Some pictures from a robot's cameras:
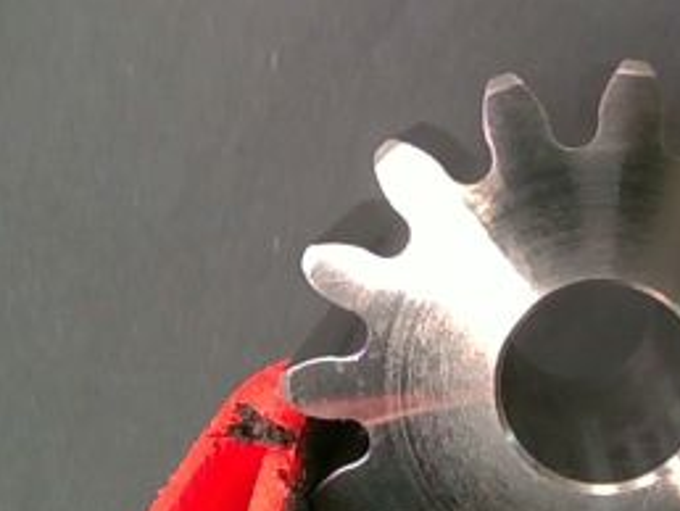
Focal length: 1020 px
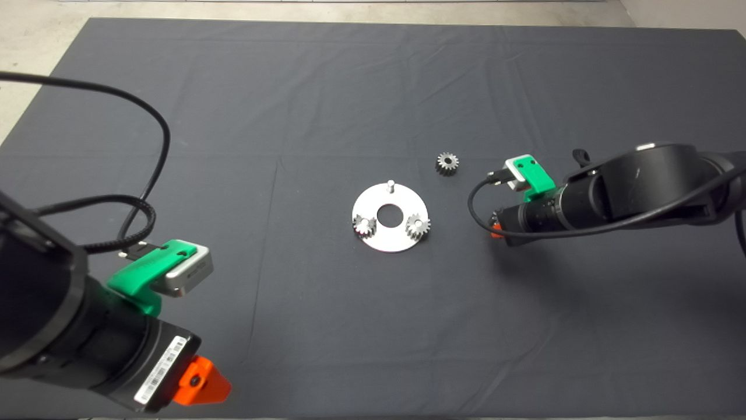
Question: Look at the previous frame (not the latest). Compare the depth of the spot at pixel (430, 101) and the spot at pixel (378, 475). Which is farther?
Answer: spot at pixel (430, 101)

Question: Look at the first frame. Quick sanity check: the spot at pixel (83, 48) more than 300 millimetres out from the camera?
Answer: no

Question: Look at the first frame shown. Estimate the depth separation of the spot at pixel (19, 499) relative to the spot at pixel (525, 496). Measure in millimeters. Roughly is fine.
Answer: 96

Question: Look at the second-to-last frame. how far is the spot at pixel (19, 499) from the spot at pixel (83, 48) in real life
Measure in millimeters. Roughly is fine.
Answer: 72

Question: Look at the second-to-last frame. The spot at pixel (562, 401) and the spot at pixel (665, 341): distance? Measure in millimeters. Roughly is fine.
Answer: 10

